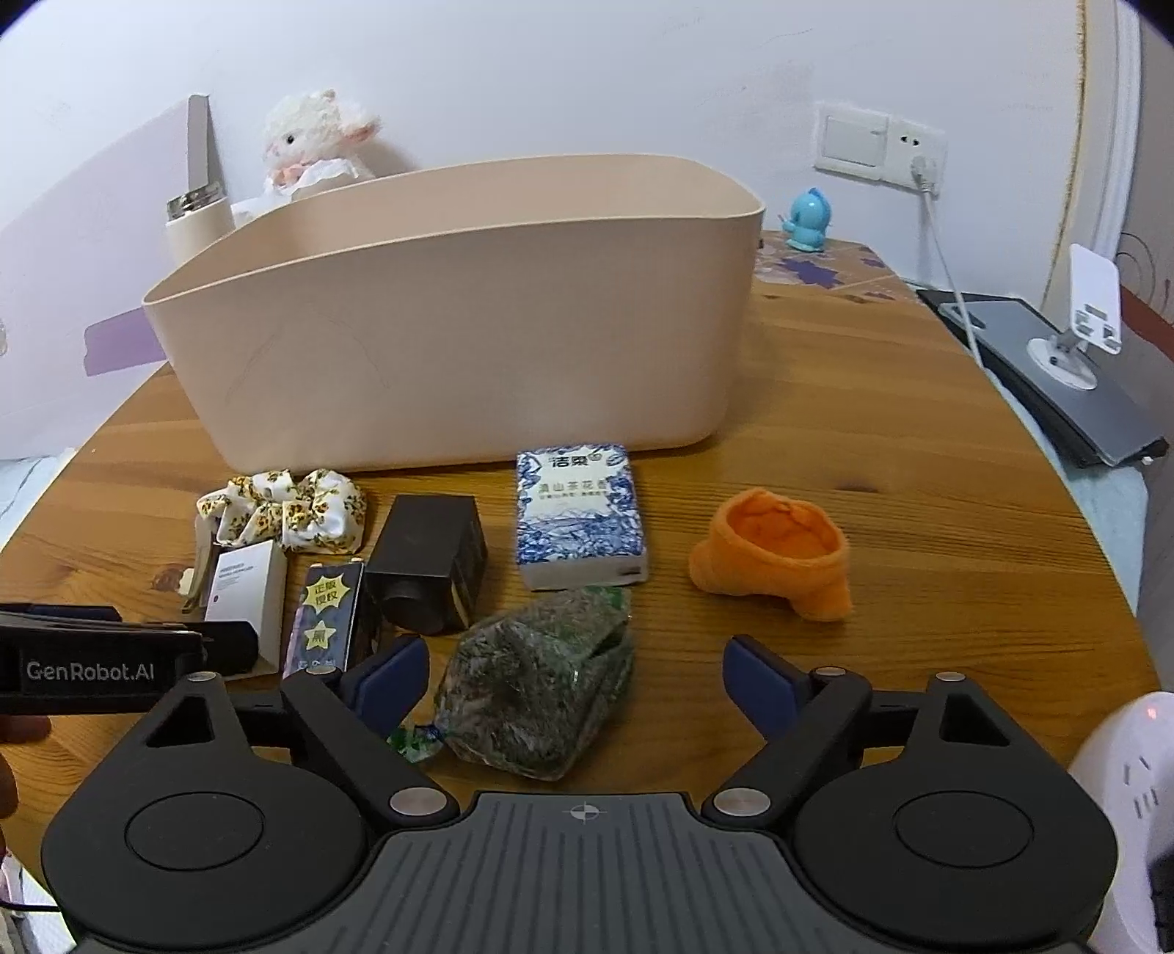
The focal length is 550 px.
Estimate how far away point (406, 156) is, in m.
0.547
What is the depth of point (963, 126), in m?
0.420
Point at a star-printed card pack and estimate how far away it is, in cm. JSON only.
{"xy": [327, 621], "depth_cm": 17.2}
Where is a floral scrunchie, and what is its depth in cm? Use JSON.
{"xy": [294, 507], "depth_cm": 21.7}
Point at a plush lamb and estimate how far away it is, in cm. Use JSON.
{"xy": [316, 140], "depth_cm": 44.1}
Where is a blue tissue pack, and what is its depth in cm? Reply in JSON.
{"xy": [580, 514], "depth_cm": 20.5}
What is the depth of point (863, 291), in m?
0.436
